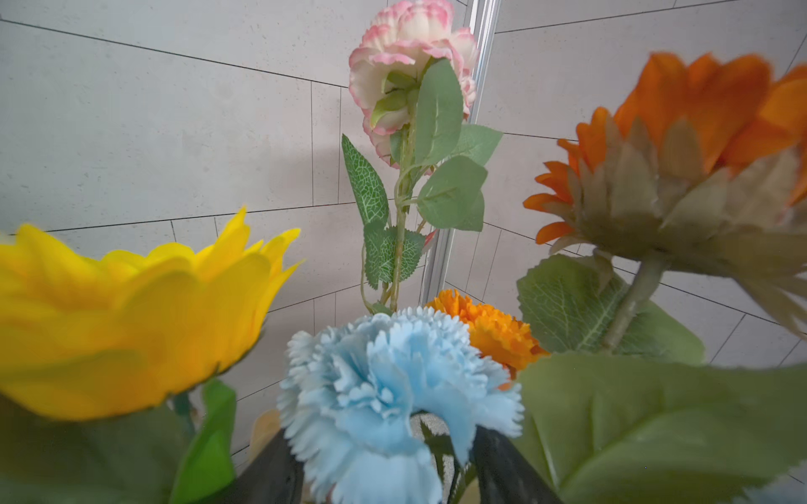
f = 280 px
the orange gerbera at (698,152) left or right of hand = Right
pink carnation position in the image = (410,66)
